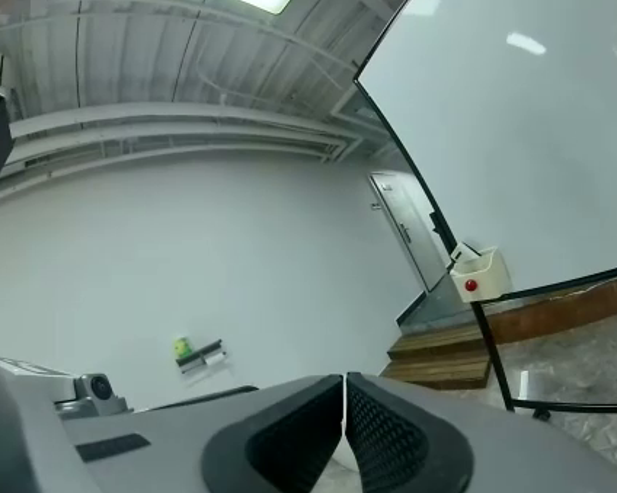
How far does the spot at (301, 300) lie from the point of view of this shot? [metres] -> The distance between the camera and the spot at (301, 300) comes out to 1.72 meters.
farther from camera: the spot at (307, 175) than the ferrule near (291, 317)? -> I don't see the ferrule anywhere in the frame.
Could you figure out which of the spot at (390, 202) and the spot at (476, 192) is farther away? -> From the camera's viewpoint, the farther of the spot at (390, 202) and the spot at (476, 192) is the spot at (390, 202).
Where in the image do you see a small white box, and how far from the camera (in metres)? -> (478, 275), 0.44 meters
